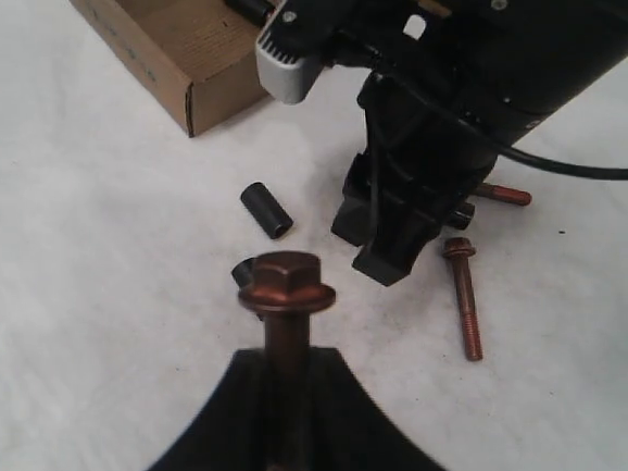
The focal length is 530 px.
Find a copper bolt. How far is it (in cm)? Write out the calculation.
Position in the image: (457, 250)
Edges: (458, 237), (466, 355)
Size in the image = √((466 − 458)² + (355 − 237)²) = 118 px
Real size ≈ 7.3 cm
Distance = focal length × real size / size in the image = 530 × 7.3 / 118 = 32.8 cm
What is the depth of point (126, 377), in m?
0.29
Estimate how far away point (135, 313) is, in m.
0.31
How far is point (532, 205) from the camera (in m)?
0.38
